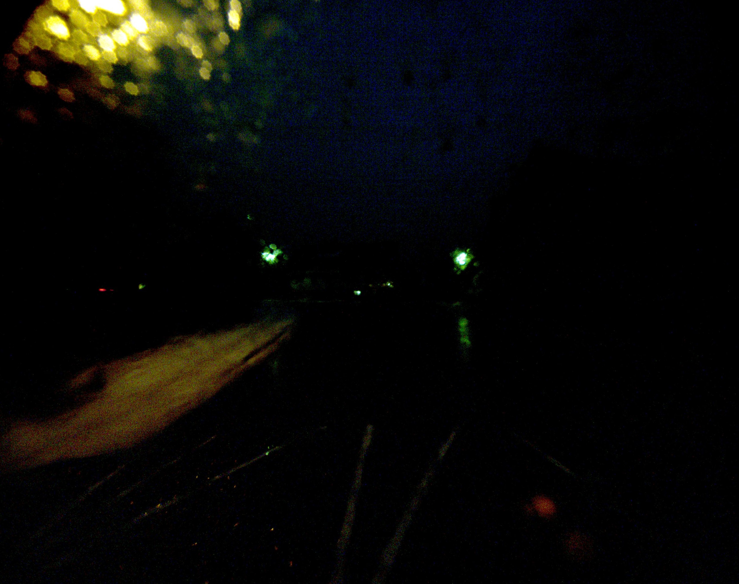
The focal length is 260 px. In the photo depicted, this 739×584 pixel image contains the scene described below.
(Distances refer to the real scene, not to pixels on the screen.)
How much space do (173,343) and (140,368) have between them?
2063 mm

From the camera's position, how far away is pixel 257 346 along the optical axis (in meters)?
7.55

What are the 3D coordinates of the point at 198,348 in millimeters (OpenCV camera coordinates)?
(-4580, 1416, 6883)

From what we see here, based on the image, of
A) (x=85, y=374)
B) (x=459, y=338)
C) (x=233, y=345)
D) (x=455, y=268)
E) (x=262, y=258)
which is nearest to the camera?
(x=85, y=374)

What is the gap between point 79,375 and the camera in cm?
480

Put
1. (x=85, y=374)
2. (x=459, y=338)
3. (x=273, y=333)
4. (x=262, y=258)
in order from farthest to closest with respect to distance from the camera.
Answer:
(x=262, y=258) → (x=273, y=333) → (x=459, y=338) → (x=85, y=374)

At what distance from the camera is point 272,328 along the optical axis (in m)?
11.0

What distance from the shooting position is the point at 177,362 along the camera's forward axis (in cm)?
571

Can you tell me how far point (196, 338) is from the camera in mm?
8170

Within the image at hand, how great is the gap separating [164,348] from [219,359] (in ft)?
6.54

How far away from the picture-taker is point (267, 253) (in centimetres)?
4629

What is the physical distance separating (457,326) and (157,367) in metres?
9.66

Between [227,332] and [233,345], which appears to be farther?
[227,332]

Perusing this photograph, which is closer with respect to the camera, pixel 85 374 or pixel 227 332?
pixel 85 374

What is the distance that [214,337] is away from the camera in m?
8.34

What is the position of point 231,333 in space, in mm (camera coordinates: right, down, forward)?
(-4992, 1382, 9308)

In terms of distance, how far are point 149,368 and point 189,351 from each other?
1.28 meters

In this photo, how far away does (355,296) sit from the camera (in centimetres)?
3911

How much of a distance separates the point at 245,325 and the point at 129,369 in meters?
6.05

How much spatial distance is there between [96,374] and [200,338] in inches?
122

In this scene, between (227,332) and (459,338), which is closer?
(459,338)

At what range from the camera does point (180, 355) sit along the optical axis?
617 cm

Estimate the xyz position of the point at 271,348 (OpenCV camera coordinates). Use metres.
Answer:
(-2.93, 1.58, 7.66)
